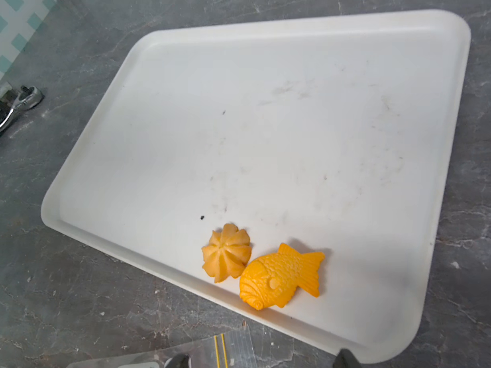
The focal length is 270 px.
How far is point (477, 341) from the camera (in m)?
0.154
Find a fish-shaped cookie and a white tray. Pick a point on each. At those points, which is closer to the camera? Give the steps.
Fish-shaped cookie: at (283, 271), depth ~ 18.7 cm
White tray: at (281, 128), depth ~ 25.1 cm
Depths: 18.7 < 25.1
Closer to the camera: fish-shaped cookie
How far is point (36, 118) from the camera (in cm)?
41.6
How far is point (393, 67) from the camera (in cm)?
23.4
